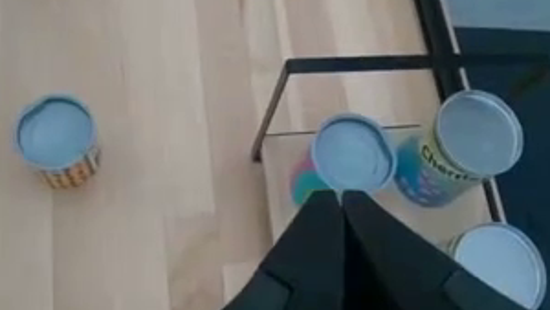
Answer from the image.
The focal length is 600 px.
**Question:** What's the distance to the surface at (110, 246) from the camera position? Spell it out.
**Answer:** fifty-one centimetres

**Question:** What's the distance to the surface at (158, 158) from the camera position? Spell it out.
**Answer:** fifty-four centimetres

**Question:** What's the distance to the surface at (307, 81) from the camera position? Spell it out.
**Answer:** fifty-nine centimetres

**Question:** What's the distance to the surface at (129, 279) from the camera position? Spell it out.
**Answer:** fifty-one centimetres

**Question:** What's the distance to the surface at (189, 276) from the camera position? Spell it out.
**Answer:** fifty-two centimetres

